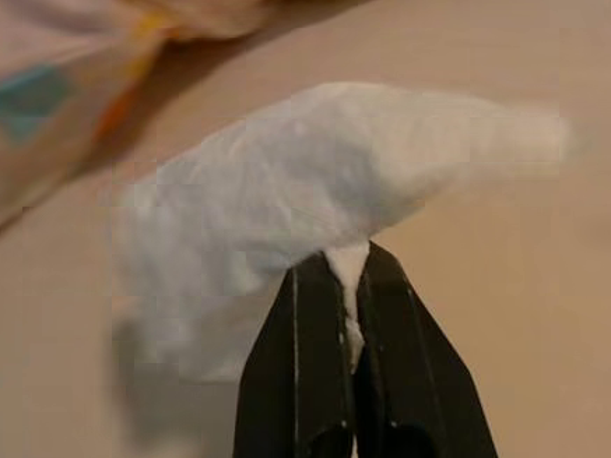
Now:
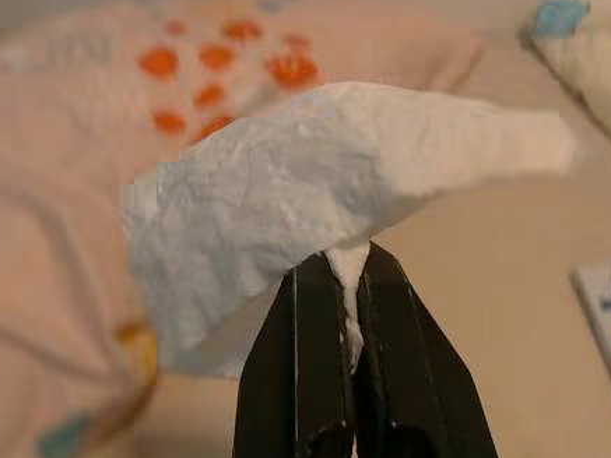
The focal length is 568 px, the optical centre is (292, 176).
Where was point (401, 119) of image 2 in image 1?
moved
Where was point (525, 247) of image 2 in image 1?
[585, 65]
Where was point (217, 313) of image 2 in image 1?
moved
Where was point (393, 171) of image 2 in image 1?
moved
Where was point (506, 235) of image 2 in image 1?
[563, 54]
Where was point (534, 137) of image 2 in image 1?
moved
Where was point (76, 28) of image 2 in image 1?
out of view
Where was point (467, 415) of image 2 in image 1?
on the gripper
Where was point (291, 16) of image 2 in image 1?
out of view
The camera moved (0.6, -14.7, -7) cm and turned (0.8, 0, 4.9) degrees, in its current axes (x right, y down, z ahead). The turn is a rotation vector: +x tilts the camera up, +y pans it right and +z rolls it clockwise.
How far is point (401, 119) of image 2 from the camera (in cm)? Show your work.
Same point in image 1: it moved, so can't triangulate
Depth by eye ≈ 10.4 cm
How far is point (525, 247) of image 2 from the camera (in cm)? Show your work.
Same point in image 1: (585, 65)
Lens distortion: small
Corrected for the turn = (585, 65) rotated by (-0.8, 0, -4.9) degrees = (574, 49)
Parallax in y = 49 - 247 = -198 px
Pixels from centre = 49 - 176 = -127 px
Depth = (focal length * move down - pixels from centre * move ahead) / parallax = (568 * (-14.7) - (-127) * (-7)) / (-198) = (-8349.6 - 889) / (-198) = -9238.6 / (-198) = 46.7 cm
